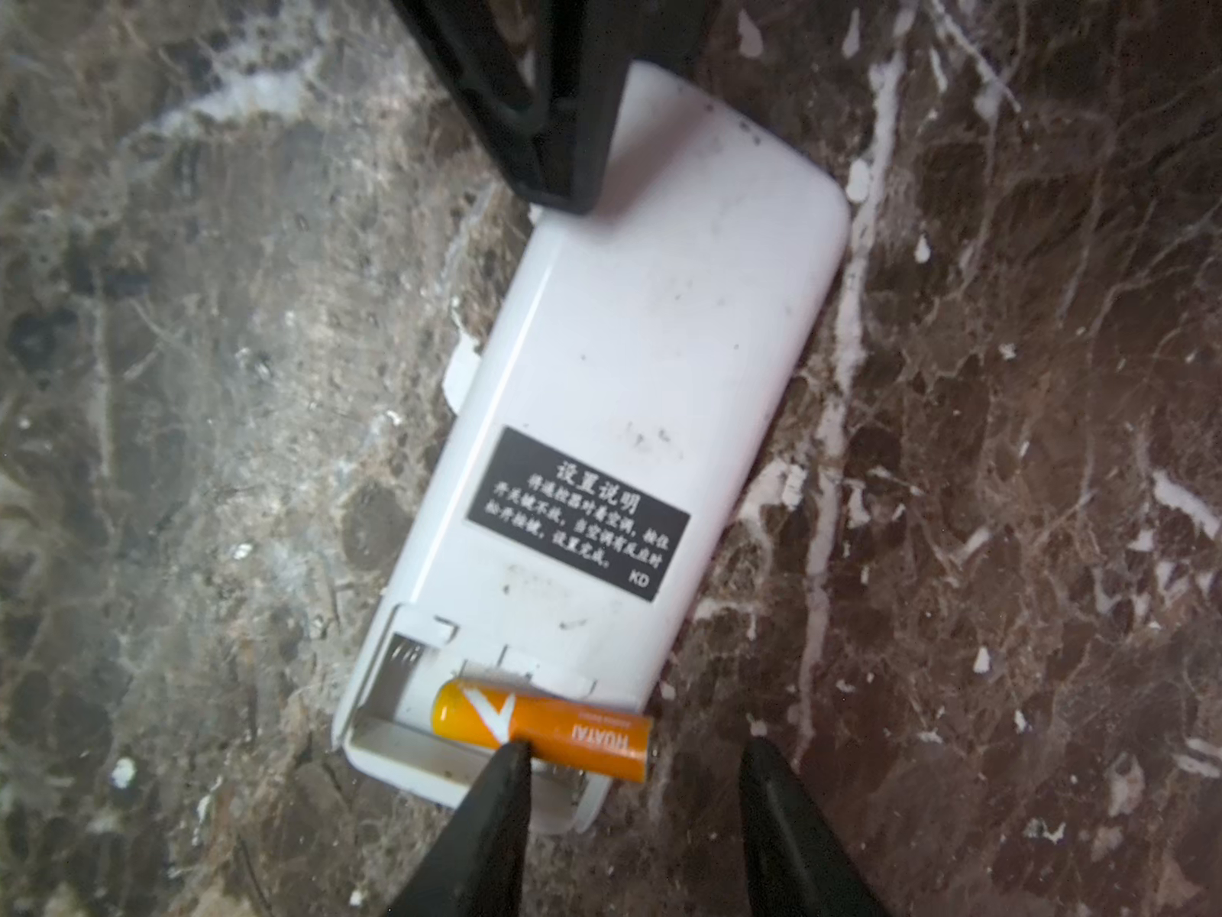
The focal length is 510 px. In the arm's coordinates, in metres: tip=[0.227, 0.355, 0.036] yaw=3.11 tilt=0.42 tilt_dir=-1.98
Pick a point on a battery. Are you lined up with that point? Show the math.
Battery: at (584, 737)
Spot straight below the gripper: (625, 770)
Error right in the image ≈ -0.007 m
Error up in the image ≈ 0.007 m
Image right, in the arm's axes = (cos(yaw), sin(yaw)) = (cos(3.11), sin(3.11)) = (-1.000, 0.032)
Image up, in the arm's axes = (-sin(yaw), cos(yaw)) = (-0.032, -1.000)
Move = error right × image right + error up × image up = -0.007 × (-1.000, 0.032) + 0.007 × (-0.032, -1.000) = (0.007, -0.007) m
New position = tip + move = (0.227, 0.355) + (0.007, -0.007) = (0.234, 0.348) m
Distance to move = √(0.007² + (-0.007)²) = 0.010 m
Lined up (within 0.02 m)? 0.010 < 0.02, so yes
